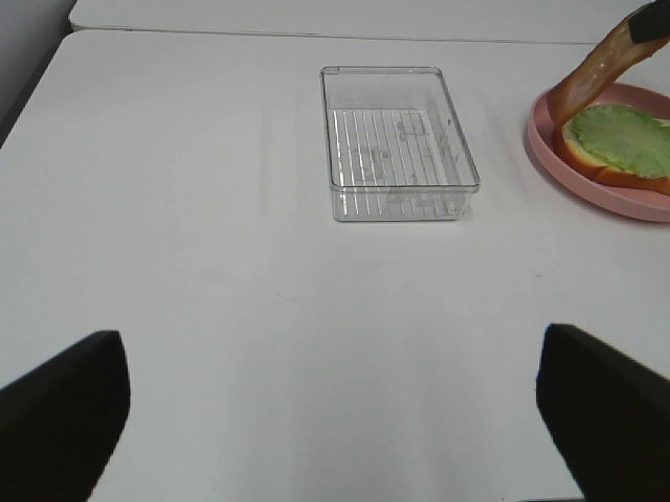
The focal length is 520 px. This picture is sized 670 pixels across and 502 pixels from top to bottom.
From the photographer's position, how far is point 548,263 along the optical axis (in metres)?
0.454

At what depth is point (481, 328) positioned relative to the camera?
0.406 meters

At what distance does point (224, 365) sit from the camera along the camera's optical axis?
37.3 centimetres

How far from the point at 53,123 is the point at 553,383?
0.558m

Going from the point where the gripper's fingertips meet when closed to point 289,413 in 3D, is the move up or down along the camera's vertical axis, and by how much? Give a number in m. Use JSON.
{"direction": "down", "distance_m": 0.095}

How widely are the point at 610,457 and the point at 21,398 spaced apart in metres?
0.104

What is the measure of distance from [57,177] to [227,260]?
0.632ft

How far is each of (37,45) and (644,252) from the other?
713mm

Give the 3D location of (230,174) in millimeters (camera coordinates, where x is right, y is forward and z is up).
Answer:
(-100, 505, 53)

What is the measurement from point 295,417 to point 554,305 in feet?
0.746

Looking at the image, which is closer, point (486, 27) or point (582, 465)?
point (582, 465)

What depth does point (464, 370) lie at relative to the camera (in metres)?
0.381

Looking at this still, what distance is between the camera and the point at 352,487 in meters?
0.324

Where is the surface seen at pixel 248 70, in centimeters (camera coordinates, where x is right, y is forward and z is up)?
(-10.2, 62.4, 19.0)

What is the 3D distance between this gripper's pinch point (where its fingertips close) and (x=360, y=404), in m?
0.257

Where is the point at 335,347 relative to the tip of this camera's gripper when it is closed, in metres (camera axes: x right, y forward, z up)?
(0.002, 0.267, -0.058)

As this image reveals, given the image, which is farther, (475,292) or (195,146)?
(195,146)

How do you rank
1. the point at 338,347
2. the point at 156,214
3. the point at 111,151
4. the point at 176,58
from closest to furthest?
the point at 338,347, the point at 156,214, the point at 111,151, the point at 176,58

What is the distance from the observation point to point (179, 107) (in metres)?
0.569

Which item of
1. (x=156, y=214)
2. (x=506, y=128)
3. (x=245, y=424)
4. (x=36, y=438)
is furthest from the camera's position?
(x=506, y=128)

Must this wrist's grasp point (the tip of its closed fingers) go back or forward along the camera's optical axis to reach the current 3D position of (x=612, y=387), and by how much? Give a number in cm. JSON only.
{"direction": "back", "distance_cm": 2.6}

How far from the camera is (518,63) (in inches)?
26.32

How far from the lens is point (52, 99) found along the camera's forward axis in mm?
563

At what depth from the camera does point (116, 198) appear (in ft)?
1.560

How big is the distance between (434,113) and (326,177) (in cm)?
14.9

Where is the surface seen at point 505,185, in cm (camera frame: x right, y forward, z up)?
(17.2, 51.8, 4.2)

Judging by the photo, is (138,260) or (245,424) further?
(138,260)
